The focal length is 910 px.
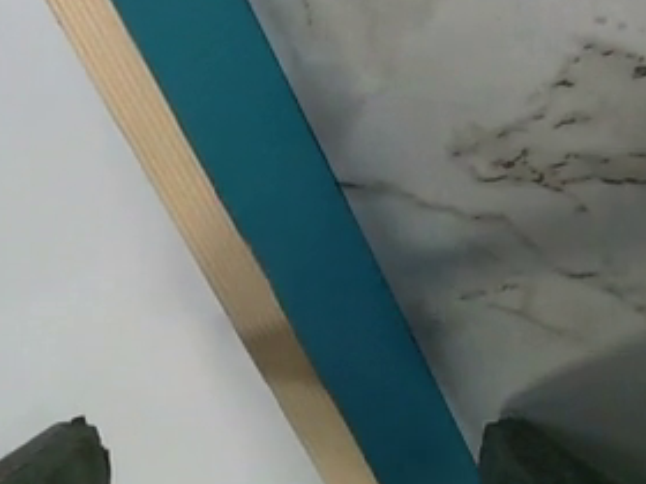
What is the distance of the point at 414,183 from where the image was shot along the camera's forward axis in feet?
0.43

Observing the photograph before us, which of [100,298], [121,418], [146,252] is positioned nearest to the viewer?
[146,252]

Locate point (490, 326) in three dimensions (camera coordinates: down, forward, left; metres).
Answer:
(0.013, 0.137, -0.025)

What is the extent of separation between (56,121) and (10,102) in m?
0.01

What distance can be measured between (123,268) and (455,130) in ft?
0.32

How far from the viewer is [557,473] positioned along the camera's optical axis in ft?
0.36

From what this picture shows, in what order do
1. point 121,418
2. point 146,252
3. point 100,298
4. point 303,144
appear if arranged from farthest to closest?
point 121,418
point 100,298
point 146,252
point 303,144

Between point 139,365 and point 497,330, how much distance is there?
0.352 ft

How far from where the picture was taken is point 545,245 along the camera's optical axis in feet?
0.40

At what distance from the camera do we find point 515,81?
111 millimetres

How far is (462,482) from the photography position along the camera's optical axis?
0.16 meters

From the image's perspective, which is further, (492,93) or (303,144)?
(303,144)

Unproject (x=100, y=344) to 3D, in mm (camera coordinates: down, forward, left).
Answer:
(26, 223, 55)

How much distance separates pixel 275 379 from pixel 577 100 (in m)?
0.07

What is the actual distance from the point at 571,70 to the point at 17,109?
125 mm

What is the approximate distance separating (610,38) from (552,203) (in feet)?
0.08

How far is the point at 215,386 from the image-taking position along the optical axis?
196 millimetres

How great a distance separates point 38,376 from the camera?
263 millimetres

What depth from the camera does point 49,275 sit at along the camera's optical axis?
22.2 centimetres

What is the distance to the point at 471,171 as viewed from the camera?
123 mm

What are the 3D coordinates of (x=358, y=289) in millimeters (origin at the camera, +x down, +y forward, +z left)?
(8, 144, -6)

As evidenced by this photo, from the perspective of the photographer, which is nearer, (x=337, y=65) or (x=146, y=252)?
(x=337, y=65)

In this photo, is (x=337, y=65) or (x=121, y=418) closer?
(x=337, y=65)
